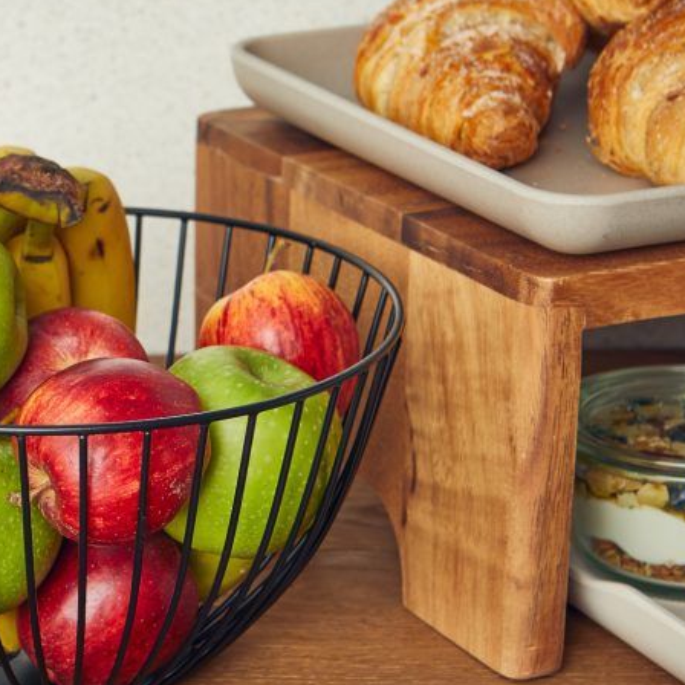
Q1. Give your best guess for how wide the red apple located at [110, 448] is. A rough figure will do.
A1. About 3 inches

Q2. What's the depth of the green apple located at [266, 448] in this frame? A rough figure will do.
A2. About 34 inches

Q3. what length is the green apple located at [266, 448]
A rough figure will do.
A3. About 3 inches

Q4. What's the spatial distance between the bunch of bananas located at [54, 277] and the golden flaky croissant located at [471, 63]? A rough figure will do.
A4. About 9 inches

